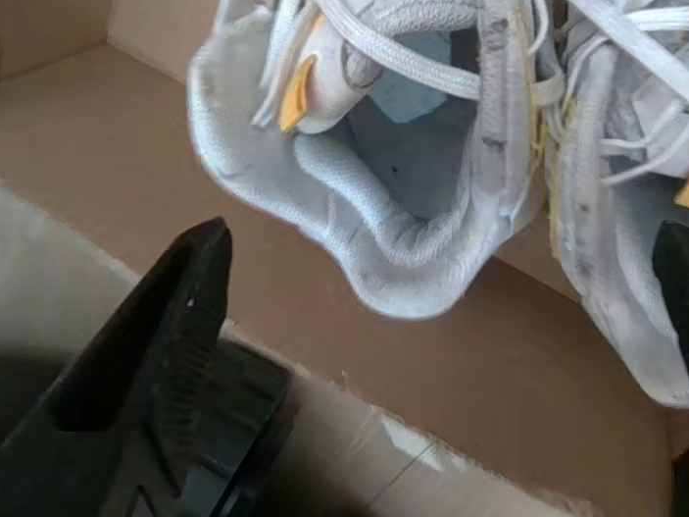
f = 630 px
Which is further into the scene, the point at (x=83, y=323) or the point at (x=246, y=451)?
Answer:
point at (x=83, y=323)
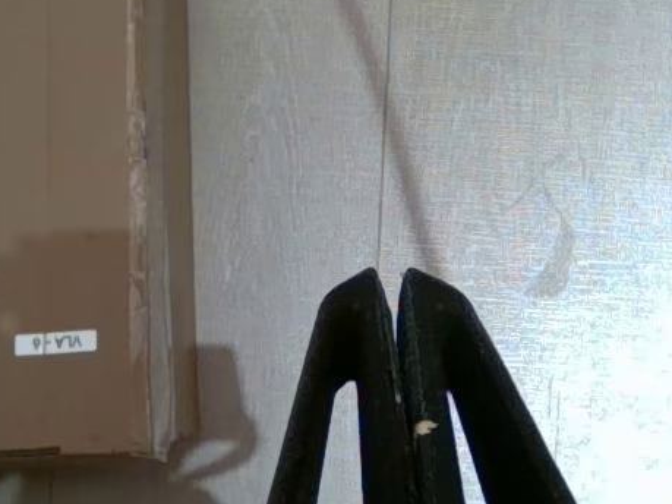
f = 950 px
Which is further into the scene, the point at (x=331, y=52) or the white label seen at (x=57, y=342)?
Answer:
point at (x=331, y=52)
